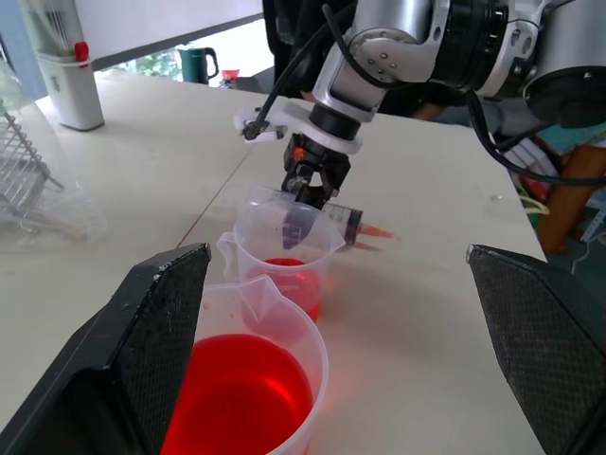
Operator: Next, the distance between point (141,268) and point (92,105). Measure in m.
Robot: Around 0.558 m.
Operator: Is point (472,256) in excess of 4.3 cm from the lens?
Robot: yes
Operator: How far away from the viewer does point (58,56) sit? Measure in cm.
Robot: Close to 47.9 cm.
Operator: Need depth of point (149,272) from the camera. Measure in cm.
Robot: Close to 7.5 cm.
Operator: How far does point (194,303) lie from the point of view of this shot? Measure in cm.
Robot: I'd say 8.8 cm.
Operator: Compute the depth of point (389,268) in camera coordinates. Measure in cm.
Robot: Looks like 37.2 cm.
